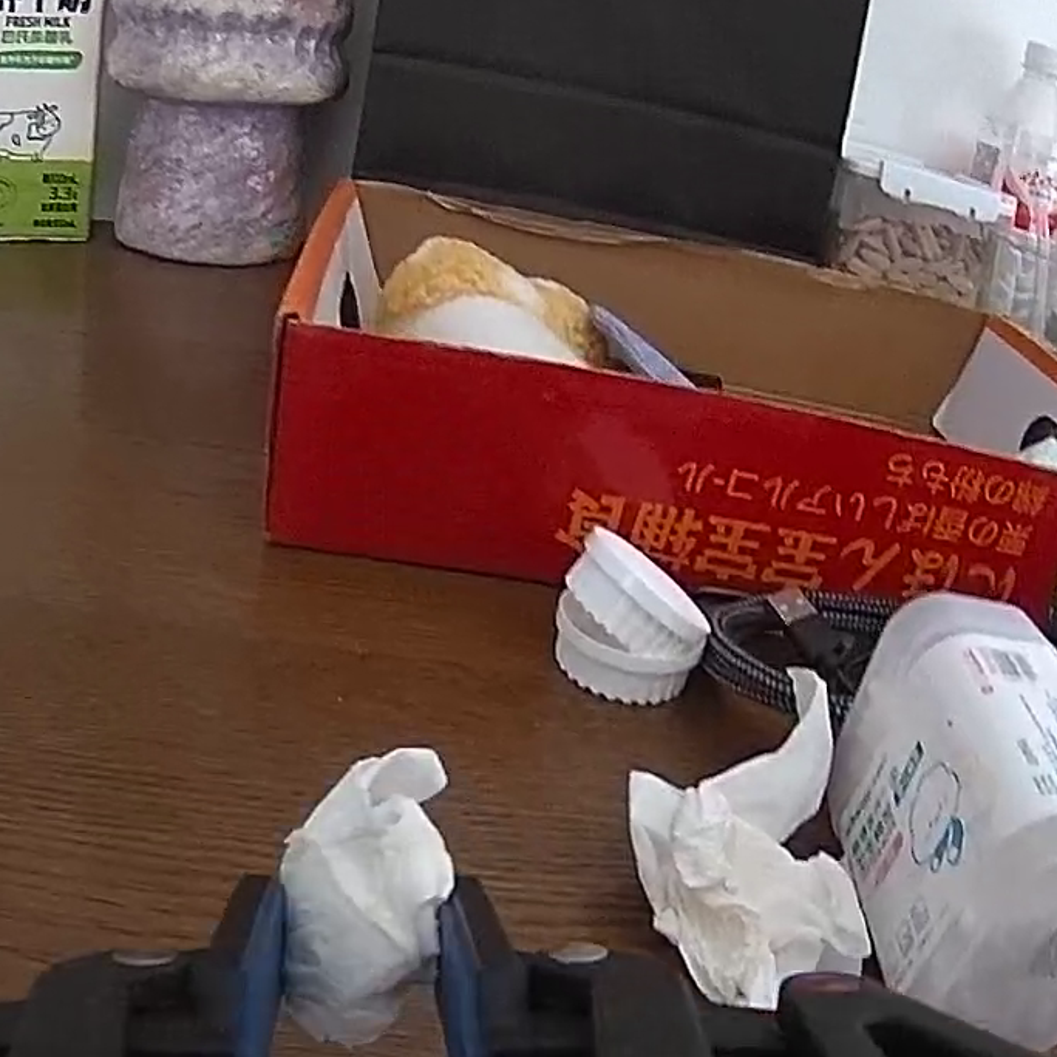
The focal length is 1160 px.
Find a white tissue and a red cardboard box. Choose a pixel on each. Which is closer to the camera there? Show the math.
White tissue: pixel (367, 872), depth ≈ 12.9 cm
Red cardboard box: pixel (821, 475), depth ≈ 31.7 cm
Compare the depths: 12.9 < 31.7
Closer: white tissue
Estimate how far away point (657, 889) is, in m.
0.223
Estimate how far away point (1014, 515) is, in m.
0.318
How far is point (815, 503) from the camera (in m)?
0.322
